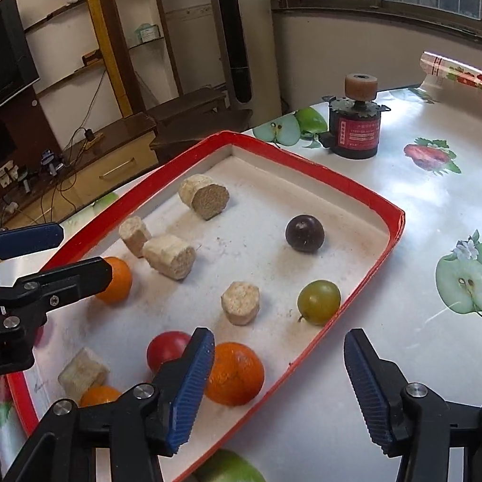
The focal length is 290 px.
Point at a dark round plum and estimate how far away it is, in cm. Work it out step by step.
Position in the image: (305, 235)
Opposite edges: (285, 233), (324, 233)
Size in pixels = 324 - 285 = 39 px
Physical size ≈ 2.8 cm
Distance from the camera = focal length × physical size / size in pixels = 290 × 2.8 / 39 = 20.8 cm
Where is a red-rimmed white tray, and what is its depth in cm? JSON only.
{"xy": [273, 186], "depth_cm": 26.6}
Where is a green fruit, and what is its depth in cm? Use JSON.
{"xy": [465, 284], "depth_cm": 19.1}
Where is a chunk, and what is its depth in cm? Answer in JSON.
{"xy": [168, 254], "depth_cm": 19.1}
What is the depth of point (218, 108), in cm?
133.1
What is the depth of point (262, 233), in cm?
23.2
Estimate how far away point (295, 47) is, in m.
1.573
